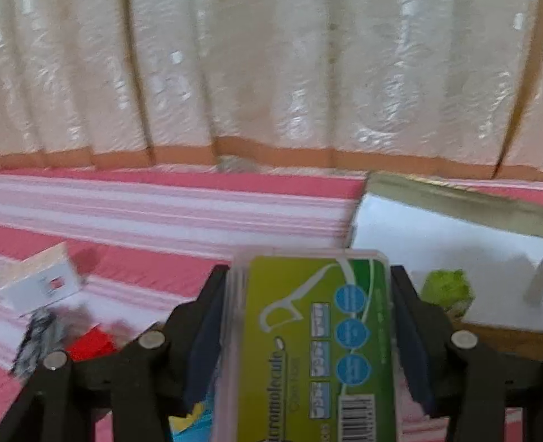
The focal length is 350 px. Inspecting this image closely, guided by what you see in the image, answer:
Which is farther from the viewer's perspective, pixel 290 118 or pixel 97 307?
pixel 290 118

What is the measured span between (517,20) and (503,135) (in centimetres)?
17.4

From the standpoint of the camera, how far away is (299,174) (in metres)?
0.459

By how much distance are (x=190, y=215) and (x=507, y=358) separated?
350 mm

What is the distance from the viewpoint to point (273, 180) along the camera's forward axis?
44.6cm

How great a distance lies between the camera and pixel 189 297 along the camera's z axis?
0.285 m

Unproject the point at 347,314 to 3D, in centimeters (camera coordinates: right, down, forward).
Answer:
(2.1, 2.7, 9.6)

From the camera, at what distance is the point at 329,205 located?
0.402 m

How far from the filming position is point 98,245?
33.3 centimetres

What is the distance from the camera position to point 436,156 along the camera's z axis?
0.447 metres

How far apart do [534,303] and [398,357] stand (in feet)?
0.878

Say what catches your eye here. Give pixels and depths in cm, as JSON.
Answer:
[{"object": "green label", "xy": [312, 370], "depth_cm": 8.7}, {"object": "small white box", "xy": [39, 280], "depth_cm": 24.3}]

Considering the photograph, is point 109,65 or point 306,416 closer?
point 306,416

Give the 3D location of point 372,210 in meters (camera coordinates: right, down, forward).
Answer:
(0.112, -0.011, 0.373)

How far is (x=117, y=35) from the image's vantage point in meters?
0.335

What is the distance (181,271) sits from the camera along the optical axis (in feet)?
1.018

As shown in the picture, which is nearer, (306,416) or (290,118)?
(306,416)

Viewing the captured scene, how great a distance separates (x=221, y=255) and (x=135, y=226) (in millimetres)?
109
